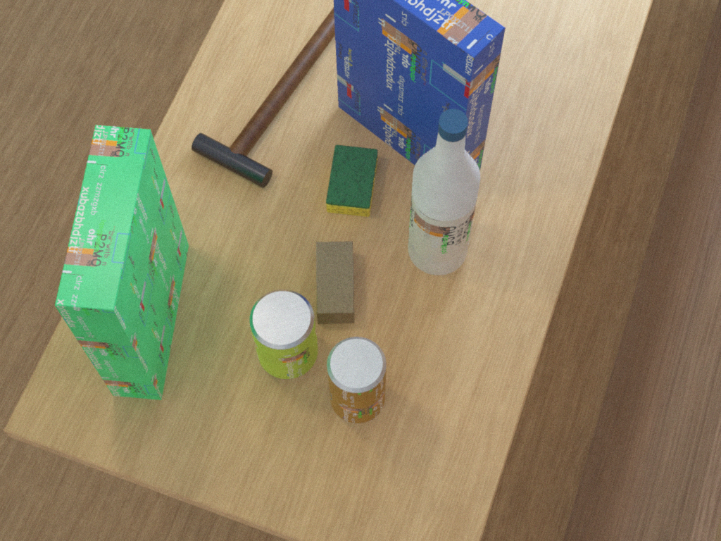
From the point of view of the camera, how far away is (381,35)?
130.6 cm

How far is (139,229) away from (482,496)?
1.630ft

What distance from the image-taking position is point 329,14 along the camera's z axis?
61.88 inches

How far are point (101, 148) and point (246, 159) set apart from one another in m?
0.313

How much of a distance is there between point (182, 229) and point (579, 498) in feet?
3.369

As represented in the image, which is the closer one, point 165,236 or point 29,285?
point 165,236

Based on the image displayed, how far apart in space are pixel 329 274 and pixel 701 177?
73.4 centimetres

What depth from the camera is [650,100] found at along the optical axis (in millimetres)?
2536

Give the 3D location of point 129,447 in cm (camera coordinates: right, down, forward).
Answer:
(-27.3, 20.9, 133.9)

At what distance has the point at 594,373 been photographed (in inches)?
89.24

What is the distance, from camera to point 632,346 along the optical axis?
6.628 feet

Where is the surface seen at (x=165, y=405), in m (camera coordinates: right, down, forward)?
(-0.235, 0.162, 1.361)

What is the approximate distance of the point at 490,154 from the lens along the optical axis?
59.16 inches

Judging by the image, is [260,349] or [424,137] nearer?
[260,349]

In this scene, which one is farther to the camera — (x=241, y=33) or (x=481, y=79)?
(x=241, y=33)

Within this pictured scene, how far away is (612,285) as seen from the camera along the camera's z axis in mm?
2347

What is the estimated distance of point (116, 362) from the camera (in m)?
1.251
